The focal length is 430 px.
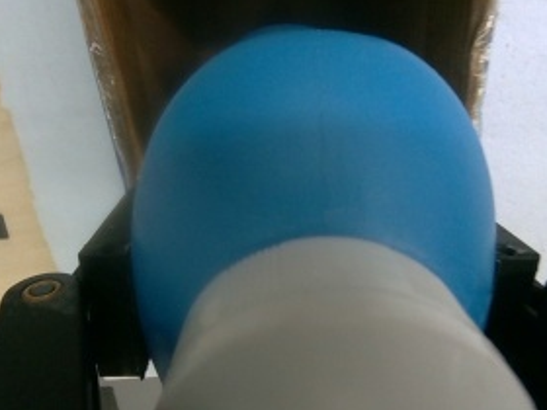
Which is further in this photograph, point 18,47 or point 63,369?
point 18,47

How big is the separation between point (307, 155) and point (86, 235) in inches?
10.83

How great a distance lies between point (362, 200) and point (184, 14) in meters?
0.208

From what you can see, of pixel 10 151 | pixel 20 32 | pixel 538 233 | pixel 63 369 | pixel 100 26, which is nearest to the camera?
pixel 63 369

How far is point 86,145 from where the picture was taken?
28.3cm

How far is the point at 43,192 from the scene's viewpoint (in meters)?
0.296

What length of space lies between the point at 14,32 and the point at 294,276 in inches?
10.97

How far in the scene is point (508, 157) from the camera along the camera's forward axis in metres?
0.293

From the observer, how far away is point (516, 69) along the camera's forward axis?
270 millimetres

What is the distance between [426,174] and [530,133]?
255mm

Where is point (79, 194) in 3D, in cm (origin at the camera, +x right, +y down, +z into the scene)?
(-14.0, -0.8, 29.6)

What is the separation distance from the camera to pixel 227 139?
7.7 cm

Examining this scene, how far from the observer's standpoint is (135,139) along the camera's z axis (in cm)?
11.3

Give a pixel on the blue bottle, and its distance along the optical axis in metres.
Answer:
[315, 170], 0.074 metres

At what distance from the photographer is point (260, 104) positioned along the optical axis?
7.7cm

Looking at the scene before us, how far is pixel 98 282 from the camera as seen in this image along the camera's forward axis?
0.287ft

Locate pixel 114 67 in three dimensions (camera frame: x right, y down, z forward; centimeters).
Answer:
(-4.1, -3.6, 10.6)

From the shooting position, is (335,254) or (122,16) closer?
(335,254)
